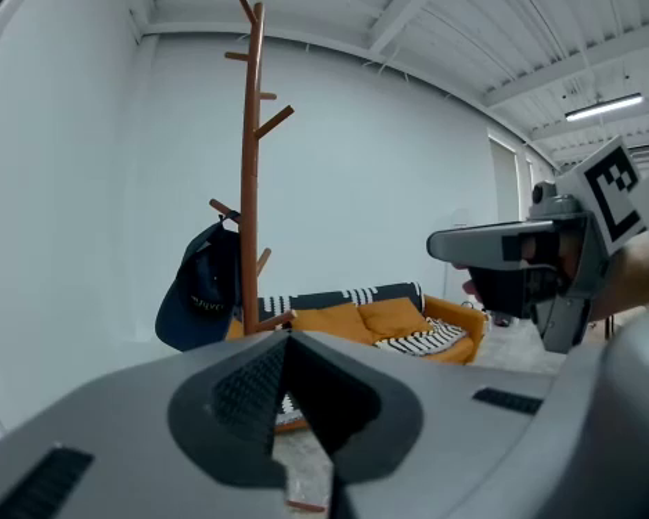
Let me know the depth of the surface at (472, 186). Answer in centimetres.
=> 197.7 cm
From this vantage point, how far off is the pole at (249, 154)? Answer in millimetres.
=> 328 mm
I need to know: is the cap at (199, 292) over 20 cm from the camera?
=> yes
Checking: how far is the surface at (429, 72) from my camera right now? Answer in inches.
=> 56.7 in
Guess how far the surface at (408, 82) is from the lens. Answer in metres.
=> 1.529 m
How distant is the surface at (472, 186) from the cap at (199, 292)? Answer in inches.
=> 101.5 in
